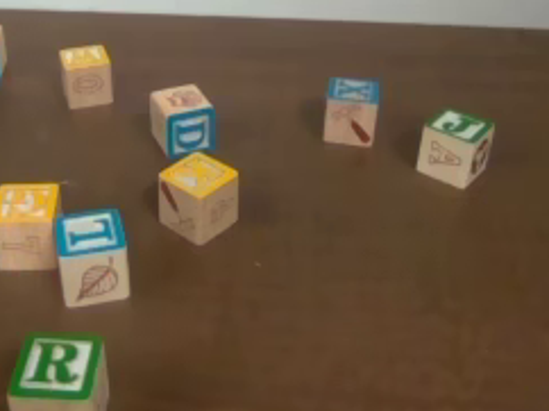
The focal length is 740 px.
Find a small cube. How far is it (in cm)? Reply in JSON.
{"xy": [457, 141], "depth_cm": 40.6}
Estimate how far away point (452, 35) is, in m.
0.593
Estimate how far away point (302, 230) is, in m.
0.382
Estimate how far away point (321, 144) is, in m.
0.455
